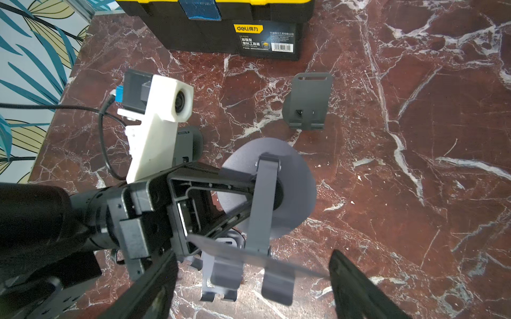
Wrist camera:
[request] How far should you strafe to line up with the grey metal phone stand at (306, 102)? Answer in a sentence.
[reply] The left/right gap between the gripper fingers and the grey metal phone stand at (306, 102) measures 8.6 centimeters right.
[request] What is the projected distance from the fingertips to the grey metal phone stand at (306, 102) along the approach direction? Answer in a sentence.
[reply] The grey metal phone stand at (306, 102) lies ahead of the gripper tips, along the gripper axis, by 23.2 centimeters.
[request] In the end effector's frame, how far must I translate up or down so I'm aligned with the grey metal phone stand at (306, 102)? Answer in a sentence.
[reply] For the arm to point straight at the grey metal phone stand at (306, 102), its up/down shift in the gripper's own frame is 3.3 centimeters up.
